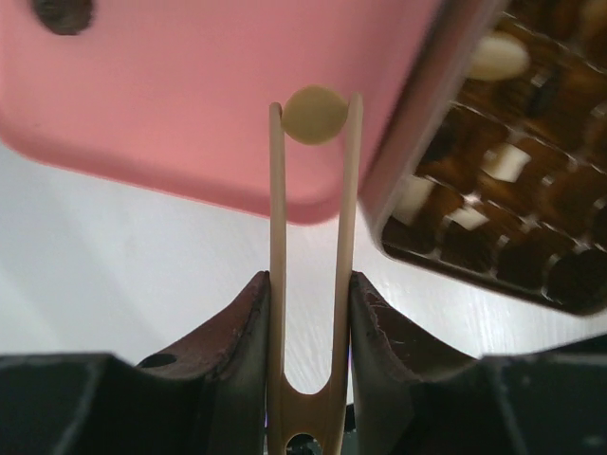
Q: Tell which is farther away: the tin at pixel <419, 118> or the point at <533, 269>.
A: I think the point at <533, 269>.
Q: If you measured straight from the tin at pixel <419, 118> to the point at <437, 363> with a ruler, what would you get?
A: Around 0.161 m, point to point.
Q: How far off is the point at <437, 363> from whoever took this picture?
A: 0.070 m from the camera.
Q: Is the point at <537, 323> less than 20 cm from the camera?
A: No
